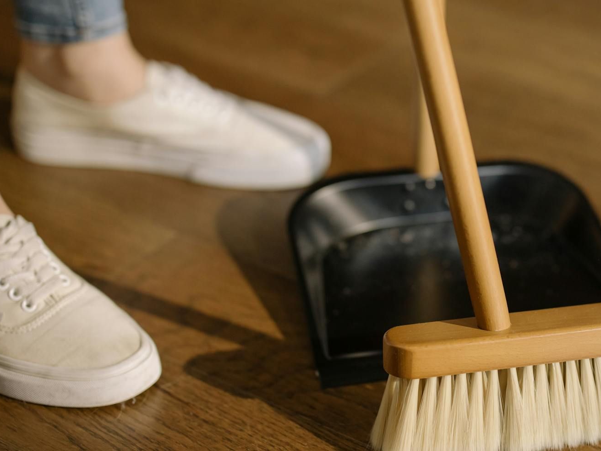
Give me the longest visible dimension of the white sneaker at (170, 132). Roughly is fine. around 28 centimetres
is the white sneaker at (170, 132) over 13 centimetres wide no
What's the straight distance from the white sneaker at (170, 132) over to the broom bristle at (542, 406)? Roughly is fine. around 46 centimetres
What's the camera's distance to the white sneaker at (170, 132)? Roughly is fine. around 113 centimetres
